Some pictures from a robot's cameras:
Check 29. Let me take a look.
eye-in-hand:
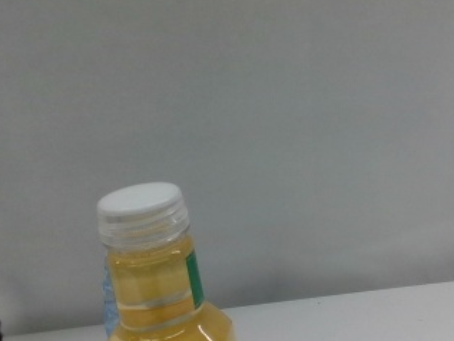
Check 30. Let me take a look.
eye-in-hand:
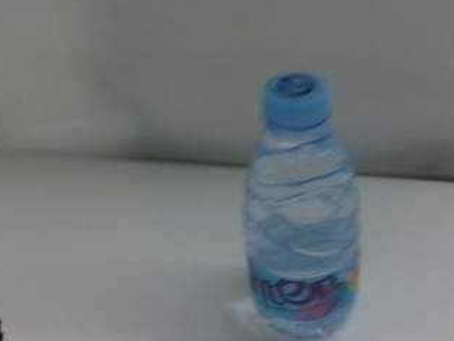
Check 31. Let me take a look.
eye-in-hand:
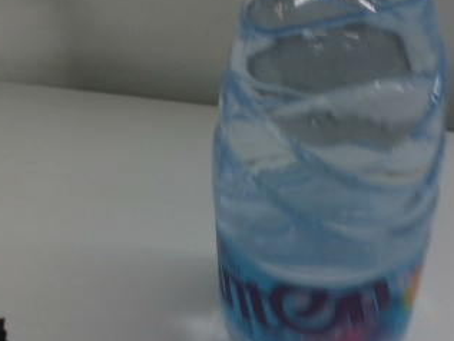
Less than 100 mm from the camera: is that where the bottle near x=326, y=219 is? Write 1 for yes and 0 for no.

0

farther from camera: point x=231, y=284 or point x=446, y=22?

point x=446, y=22

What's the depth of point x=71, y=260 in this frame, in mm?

262

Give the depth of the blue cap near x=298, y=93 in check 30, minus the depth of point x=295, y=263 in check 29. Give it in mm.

-332

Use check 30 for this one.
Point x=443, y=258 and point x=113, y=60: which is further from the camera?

point x=113, y=60

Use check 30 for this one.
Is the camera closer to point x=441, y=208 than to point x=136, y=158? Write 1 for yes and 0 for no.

1

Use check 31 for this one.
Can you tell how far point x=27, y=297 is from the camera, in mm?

248

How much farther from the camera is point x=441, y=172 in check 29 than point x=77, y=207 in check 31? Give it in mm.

319

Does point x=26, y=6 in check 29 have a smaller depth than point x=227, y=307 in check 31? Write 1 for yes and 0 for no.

0

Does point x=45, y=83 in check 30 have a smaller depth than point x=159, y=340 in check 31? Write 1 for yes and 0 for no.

0

